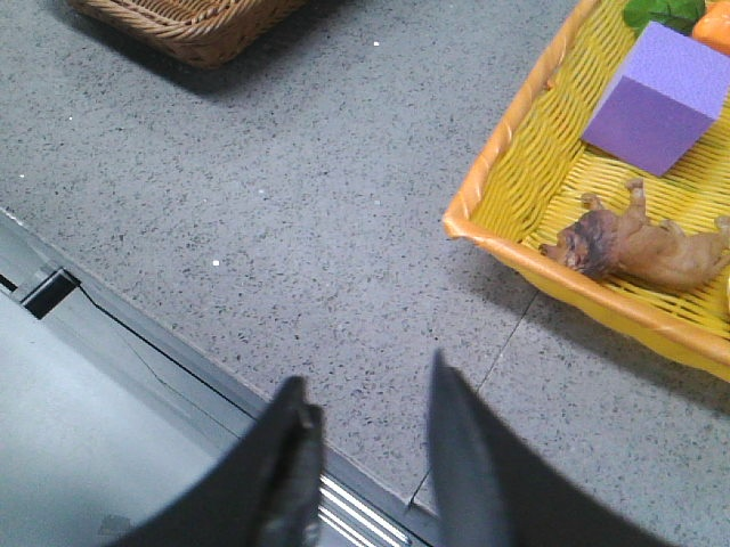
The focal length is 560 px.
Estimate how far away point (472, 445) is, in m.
0.082
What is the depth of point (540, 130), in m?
0.352
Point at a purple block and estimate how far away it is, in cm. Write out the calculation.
Location: (663, 99)
Edges: (614, 77), (709, 125)
Apparent size = sqrt((709 - 614)**2 + (125 - 77)**2) = 106 px
True size ~ 6.2 cm
Distance from the camera = focal length * true size / apparent size = 560 * 6.2 / 106 = 32.8 cm
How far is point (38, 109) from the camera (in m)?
0.434
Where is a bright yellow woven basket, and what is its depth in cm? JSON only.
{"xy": [522, 187], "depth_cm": 33.8}
